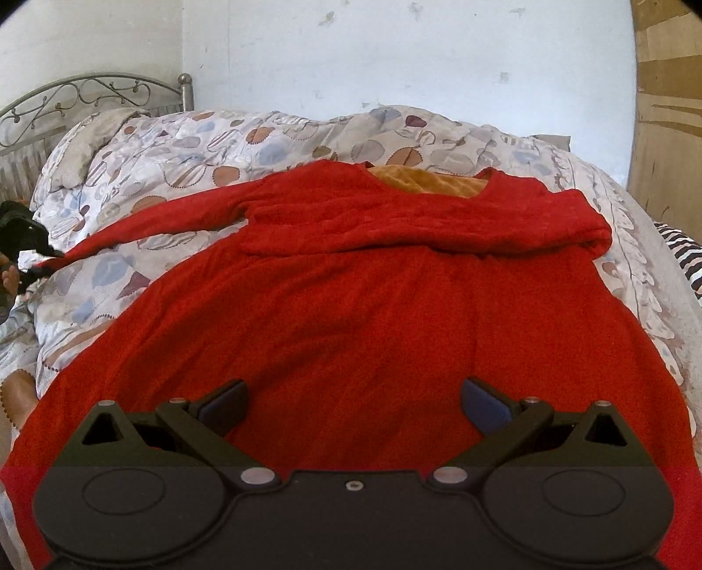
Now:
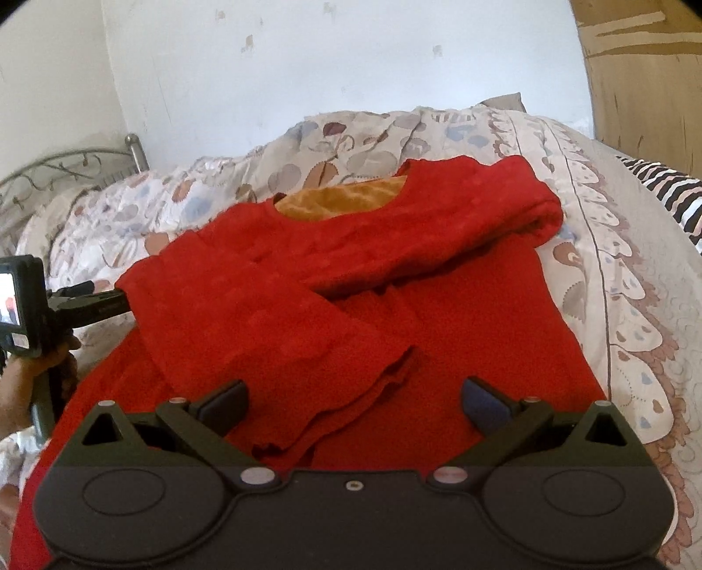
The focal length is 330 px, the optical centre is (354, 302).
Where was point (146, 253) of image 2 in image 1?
[212, 183]
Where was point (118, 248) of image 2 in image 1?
[183, 170]
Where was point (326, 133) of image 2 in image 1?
[407, 123]
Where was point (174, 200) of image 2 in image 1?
[249, 141]
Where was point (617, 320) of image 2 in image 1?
[646, 317]
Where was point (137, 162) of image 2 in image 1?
[184, 102]
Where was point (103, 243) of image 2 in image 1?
[162, 162]
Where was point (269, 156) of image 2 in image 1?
[353, 127]
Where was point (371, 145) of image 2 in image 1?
[451, 146]
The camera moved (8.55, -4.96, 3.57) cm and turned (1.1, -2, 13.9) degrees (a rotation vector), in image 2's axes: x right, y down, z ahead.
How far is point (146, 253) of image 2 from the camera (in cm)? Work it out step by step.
In image 1: (212, 183)
Lens distortion: too large to triangulate
Depth ≈ 46.0 cm
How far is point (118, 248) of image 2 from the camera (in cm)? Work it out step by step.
In image 1: (183, 170)
Lens distortion: too large to triangulate
Depth ≈ 46.7 cm
